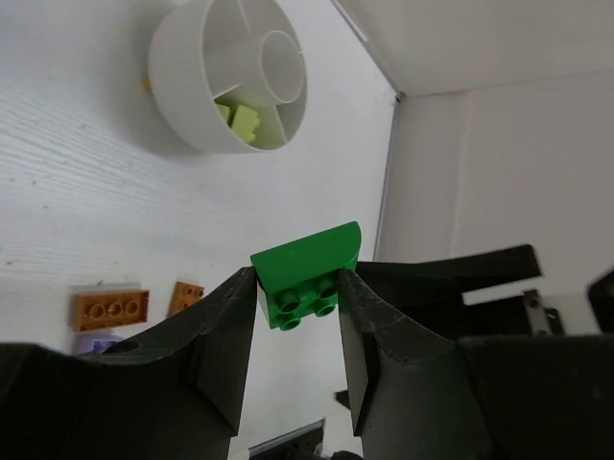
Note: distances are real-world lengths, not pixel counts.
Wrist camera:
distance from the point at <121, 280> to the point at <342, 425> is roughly 560 mm
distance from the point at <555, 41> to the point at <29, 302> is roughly 851 mm
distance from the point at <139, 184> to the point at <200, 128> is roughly 83 mm
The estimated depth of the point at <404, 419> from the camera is 57 mm.
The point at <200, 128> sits 337 mm from the camera.
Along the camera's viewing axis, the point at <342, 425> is 733 mm out.
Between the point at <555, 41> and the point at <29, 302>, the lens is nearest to the point at <29, 302>.
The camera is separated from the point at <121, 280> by 350 mm.
